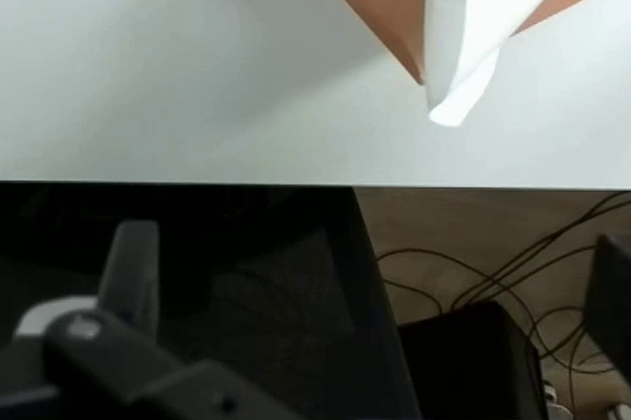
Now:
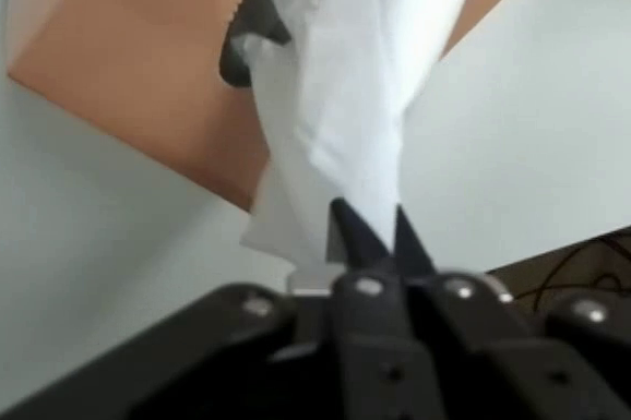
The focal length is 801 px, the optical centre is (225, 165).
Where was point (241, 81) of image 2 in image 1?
out of view
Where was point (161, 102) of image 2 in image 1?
out of view
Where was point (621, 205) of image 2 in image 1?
out of view
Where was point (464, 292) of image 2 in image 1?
on the gripper
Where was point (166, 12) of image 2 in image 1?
out of view
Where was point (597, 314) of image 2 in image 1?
on the gripper
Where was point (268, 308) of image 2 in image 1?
on the gripper
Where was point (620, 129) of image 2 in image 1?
out of view
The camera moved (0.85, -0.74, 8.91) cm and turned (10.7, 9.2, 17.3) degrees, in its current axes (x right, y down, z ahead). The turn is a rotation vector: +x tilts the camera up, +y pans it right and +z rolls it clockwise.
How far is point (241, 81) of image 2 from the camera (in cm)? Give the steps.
Match in image 1: out of view, so can't triangulate
Estimated depth ≈ 25.6 cm
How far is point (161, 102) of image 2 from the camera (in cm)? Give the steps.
Match in image 1: out of view, so can't triangulate
Estimated depth ≈ 25.4 cm
